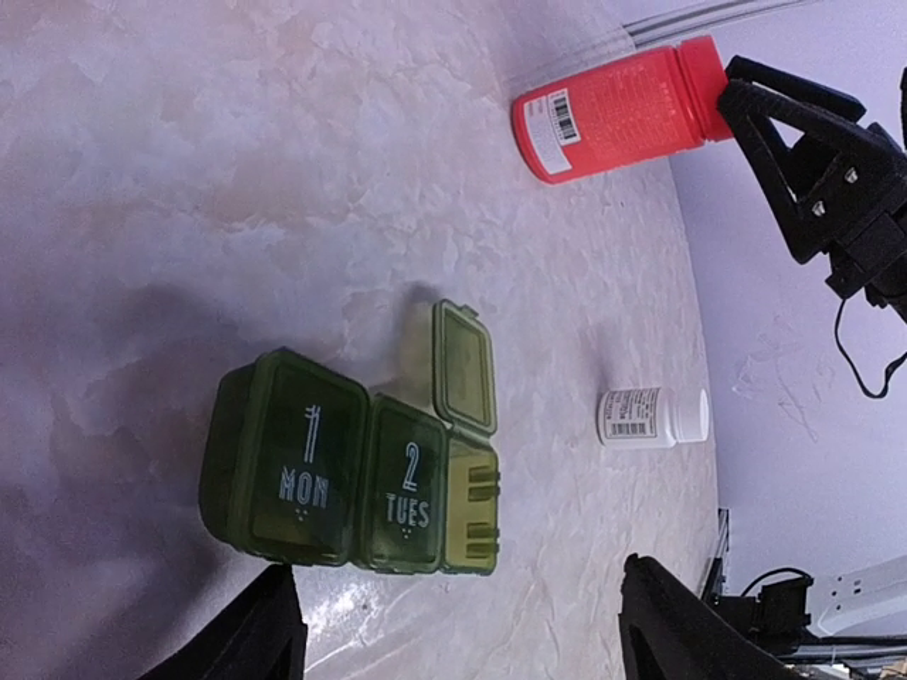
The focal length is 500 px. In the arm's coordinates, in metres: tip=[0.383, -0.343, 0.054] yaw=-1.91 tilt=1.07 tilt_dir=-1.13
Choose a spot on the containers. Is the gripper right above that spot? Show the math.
Containers: pixel (353, 475)
Where the gripper would land: (396, 575)
Gap right in the picture ~ -0.013 m
Gap up in the picture ~ 0.024 m
Picture right, in the arm's axes = (cos(yaw), sin(yaw)) = (cos(-1.91), sin(-1.91)) = (-0.333, -0.943)
Picture up, in the arm's axes = (-sin(yaw), cos(yaw)) = (0.943, -0.333)
Move = gap right * picture right + gap up * picture up = -0.013 * (-0.333, -0.943) + 0.024 * (0.943, -0.333) = (0.027, 0.004) m
Target = tip + move = (0.383, -0.343) + (0.027, 0.004) = (0.410, -0.339) m
Distance to move = sqrt(0.027**2 + 0.004**2) = 0.027 m
Lined up (within 0.02 m)? 0.027 >= 0.02, so no
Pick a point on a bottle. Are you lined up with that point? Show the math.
Bottle: pixel (615, 114)
Where the gripper would land: (396, 575)
Gap right in the picture ~ 0.103 m
Gap up in the picture ~ 0.171 m
Picture right, in the arm's axes = (cos(yaw), sin(yaw)) = (cos(-1.91), sin(-1.91)) = (-0.333, -0.943)
Picture up, in the arm's axes = (-sin(yaw), cos(yaw)) = (0.943, -0.333)
Move = gap right * picture right + gap up * picture up = 0.103 * (-0.333, -0.943) + 0.171 * (0.943, -0.333) = (0.127, -0.154) m
Target = tip + move = (0.383, -0.343) + (0.127, -0.154) = (0.510, -0.497) m
Distance to move = sqrt(0.127**2 + (-0.154)**2) = 0.200 m
Lined up (within 0.02 m)? 0.200 >= 0.02, so no
